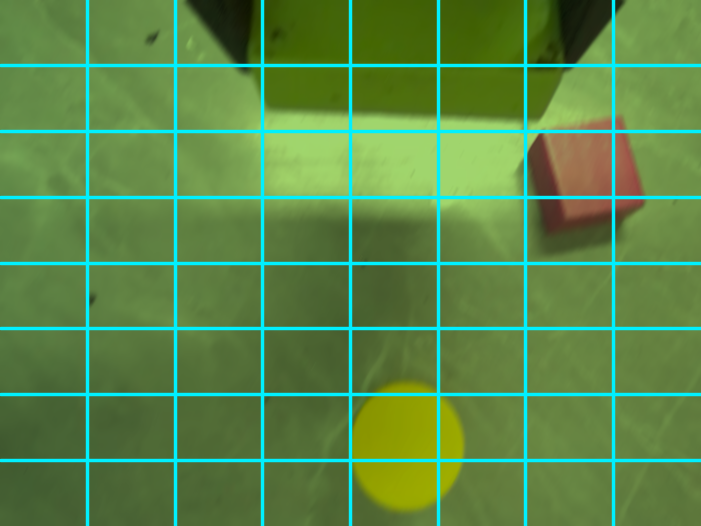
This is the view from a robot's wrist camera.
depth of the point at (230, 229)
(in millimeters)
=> 159
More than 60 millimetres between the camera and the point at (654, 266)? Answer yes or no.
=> Yes.
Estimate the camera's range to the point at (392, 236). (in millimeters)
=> 155
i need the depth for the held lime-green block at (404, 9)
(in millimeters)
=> 89
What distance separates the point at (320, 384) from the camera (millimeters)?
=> 145
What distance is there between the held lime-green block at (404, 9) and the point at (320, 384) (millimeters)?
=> 102
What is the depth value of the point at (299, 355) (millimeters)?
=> 148
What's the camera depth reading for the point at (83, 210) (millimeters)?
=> 163
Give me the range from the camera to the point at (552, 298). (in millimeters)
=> 147
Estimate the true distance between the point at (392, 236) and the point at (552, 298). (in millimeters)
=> 59
